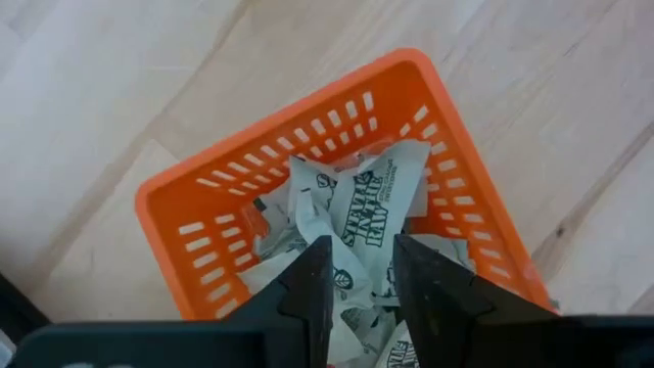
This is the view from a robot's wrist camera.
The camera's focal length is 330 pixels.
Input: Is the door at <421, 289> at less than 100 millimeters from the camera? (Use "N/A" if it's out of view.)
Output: N/A
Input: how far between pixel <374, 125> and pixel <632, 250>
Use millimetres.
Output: about 135 millimeters
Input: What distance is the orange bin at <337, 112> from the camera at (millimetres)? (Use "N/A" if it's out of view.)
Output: about 124 millimeters
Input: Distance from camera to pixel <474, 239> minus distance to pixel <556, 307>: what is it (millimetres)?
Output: about -22 millimeters
